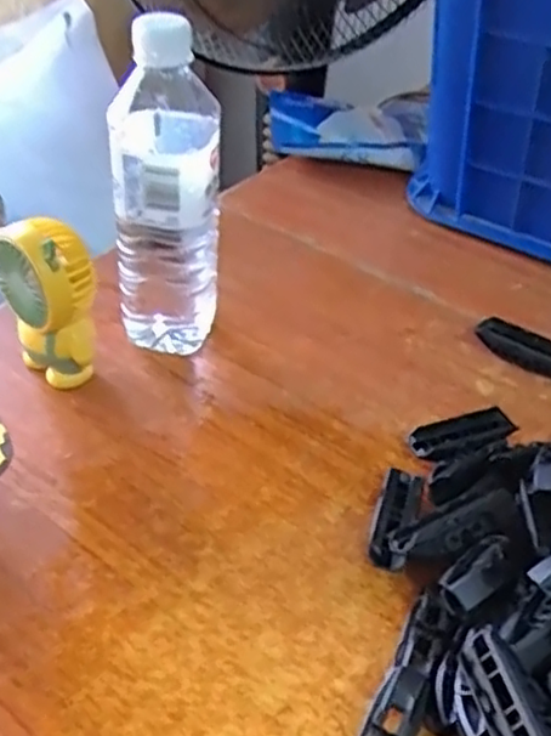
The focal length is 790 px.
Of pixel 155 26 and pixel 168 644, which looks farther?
pixel 155 26

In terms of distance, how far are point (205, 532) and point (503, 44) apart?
0.415m

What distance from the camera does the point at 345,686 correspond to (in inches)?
14.74

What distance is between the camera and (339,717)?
1.187 ft

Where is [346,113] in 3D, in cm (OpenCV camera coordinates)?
(6.9, -25.0, 80.2)

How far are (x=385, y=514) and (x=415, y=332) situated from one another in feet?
0.680

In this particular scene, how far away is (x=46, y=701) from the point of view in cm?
35.6

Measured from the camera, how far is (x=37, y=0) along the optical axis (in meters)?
1.065

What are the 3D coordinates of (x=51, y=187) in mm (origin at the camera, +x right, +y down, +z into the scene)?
(-297, -239, 1055)

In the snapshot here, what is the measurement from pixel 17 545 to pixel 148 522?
0.072 metres

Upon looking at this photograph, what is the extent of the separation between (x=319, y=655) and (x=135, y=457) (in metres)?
0.167

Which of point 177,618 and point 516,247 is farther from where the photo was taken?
point 516,247

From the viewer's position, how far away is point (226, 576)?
0.418 meters

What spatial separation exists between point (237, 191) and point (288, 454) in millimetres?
356

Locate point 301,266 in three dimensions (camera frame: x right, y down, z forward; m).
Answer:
(0.021, -0.083, 0.664)

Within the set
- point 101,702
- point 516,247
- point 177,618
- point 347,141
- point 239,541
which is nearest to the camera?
point 101,702

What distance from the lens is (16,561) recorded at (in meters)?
0.415

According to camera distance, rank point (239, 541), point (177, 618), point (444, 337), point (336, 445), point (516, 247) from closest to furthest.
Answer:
point (177, 618)
point (239, 541)
point (336, 445)
point (444, 337)
point (516, 247)

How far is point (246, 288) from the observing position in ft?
2.054

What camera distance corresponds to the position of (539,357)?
572 millimetres

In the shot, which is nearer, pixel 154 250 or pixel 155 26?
pixel 155 26

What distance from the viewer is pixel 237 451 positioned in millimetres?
491

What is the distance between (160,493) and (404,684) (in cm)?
18.1
